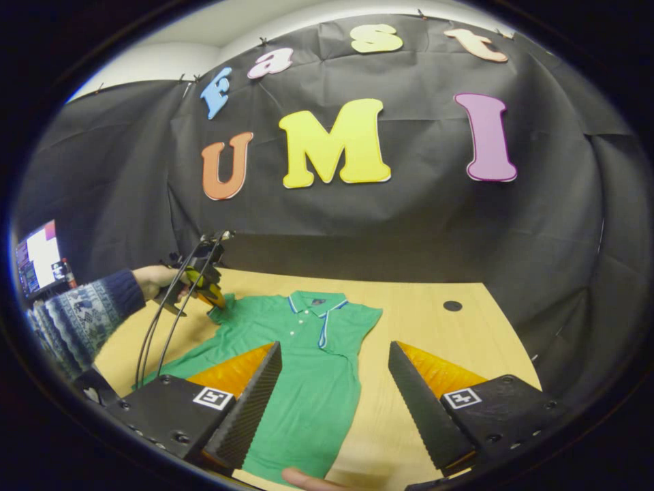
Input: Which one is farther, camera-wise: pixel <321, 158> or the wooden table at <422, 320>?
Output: pixel <321, 158>
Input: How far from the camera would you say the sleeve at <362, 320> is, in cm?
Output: 49.3
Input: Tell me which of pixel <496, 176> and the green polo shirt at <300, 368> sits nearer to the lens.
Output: green polo shirt at <300, 368>
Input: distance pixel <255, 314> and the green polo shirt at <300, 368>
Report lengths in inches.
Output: 9.2
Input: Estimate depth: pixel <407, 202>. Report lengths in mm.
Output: 565
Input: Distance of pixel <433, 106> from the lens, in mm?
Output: 456
